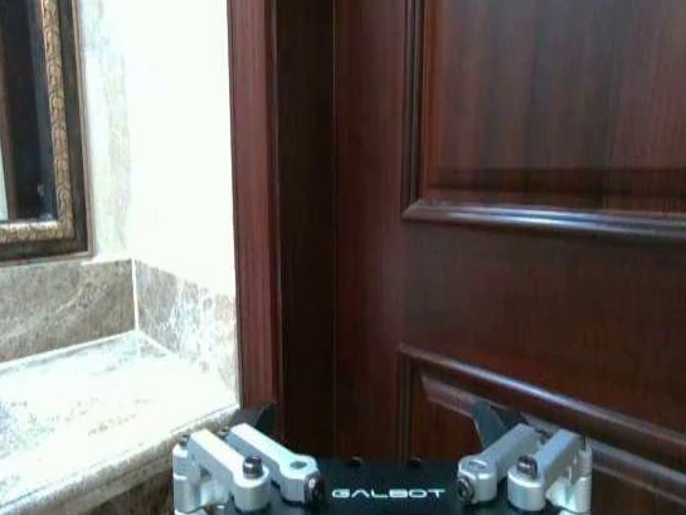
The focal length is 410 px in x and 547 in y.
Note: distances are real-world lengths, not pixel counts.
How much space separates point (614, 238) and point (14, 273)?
32.91 inches

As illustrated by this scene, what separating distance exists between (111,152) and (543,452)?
2.777 ft

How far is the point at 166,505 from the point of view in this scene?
52.1 cm

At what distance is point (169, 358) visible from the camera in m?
0.693

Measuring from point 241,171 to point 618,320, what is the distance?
42.0cm

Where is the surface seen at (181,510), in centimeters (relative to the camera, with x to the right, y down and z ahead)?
(-5.3, 6.2, 13.2)

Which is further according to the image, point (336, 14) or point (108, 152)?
point (108, 152)

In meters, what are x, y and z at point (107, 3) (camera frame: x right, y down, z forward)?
(-0.433, -0.350, 0.771)

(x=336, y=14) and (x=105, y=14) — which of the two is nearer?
(x=336, y=14)

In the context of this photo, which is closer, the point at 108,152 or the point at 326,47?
the point at 326,47

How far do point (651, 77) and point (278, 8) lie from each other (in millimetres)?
373

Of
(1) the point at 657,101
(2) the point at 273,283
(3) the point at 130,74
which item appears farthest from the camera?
(3) the point at 130,74

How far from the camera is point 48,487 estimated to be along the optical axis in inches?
16.28

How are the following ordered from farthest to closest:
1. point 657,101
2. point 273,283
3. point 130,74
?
point 130,74
point 273,283
point 657,101

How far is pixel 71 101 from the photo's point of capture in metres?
0.703

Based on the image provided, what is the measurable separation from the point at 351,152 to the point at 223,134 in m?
0.194

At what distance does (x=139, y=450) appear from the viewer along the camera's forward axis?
475 mm

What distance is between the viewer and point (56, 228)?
70.2 cm

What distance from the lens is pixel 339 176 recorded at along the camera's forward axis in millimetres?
556

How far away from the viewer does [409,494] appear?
4.53 inches

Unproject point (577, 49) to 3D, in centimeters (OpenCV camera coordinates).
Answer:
(20.7, -13.8, 36.2)

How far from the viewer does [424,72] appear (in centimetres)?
46.4

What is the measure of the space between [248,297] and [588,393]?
38.8 centimetres
